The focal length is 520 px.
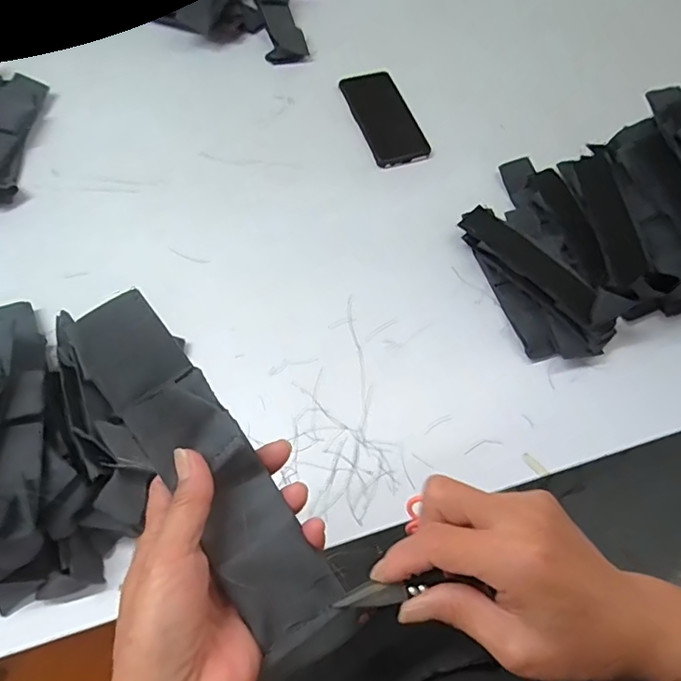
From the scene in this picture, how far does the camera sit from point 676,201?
58.3 cm

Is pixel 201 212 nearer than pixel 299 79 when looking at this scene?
Yes

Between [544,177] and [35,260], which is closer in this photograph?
[35,260]

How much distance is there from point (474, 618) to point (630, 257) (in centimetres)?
51.4

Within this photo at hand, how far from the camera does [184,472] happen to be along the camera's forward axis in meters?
0.249

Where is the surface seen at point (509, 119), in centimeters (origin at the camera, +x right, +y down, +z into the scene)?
(24.5, -32.0, 75.3)

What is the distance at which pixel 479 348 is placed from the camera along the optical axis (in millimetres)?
583

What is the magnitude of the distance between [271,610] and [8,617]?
344 mm

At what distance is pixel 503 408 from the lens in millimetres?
548

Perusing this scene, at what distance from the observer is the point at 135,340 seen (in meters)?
0.274

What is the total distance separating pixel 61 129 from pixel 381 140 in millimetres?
430

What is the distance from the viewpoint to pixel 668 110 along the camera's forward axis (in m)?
0.613

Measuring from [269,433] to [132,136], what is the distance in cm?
46.7

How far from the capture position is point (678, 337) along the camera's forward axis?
0.588 meters

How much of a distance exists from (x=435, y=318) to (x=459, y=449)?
0.499 ft

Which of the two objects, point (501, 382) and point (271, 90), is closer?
point (501, 382)

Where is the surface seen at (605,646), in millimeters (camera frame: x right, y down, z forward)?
(110, 127, 215)

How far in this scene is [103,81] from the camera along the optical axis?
740 mm

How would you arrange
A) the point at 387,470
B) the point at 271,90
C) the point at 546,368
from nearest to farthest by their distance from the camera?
the point at 387,470 < the point at 546,368 < the point at 271,90

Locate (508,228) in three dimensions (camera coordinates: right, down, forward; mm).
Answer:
(197, -131, 607)

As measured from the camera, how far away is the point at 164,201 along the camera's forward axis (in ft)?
2.145

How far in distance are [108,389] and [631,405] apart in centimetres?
52.4

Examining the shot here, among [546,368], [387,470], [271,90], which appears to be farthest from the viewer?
[271,90]
